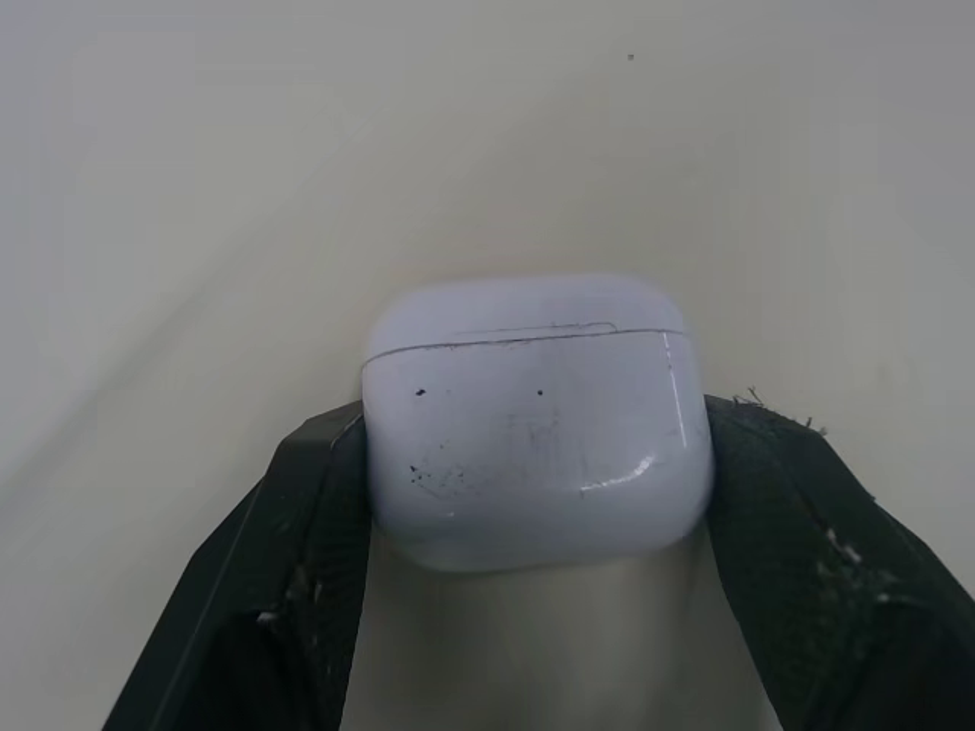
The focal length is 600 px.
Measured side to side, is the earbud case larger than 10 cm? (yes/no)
No
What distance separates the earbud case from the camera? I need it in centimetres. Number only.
8.1
